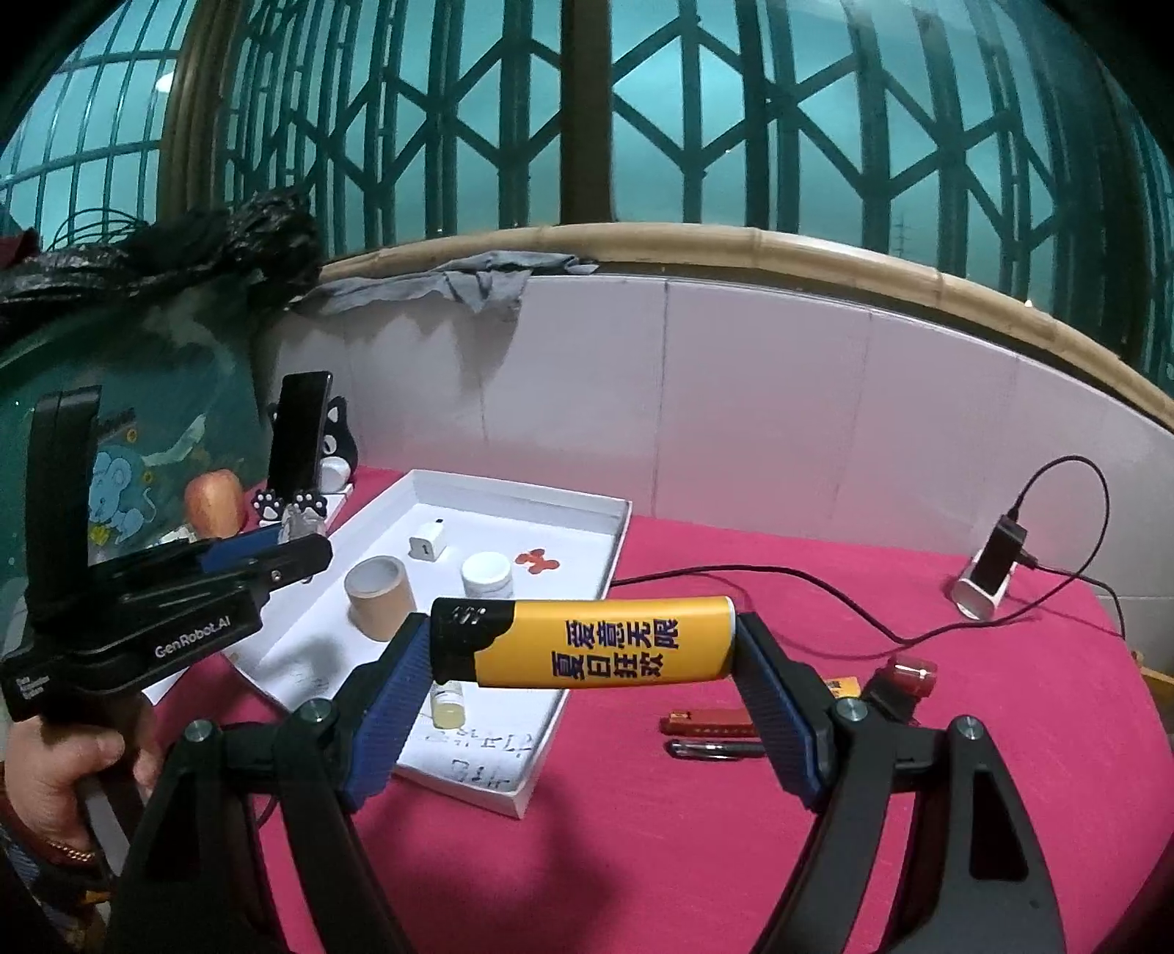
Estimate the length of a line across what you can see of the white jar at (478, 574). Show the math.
Physical size ≈ 3.6 cm
Edge pixels: (460, 574), (511, 575)
Size in pixels = √((511 − 460)² + (575 − 574)²) = 51 px
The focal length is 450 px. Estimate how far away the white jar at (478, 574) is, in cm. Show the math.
Distance from the camera = focal length × physical size / size in pixels = 450 × 3.6 / 51 = 31.8 cm
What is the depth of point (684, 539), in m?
0.46
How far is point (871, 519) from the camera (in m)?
0.42
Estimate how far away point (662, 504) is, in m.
0.48
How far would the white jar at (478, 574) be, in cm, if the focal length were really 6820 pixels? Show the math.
Distance from the camera = focal length × physical size / size in pixels = 6820 × 3.6 / 51 = 481.4 cm
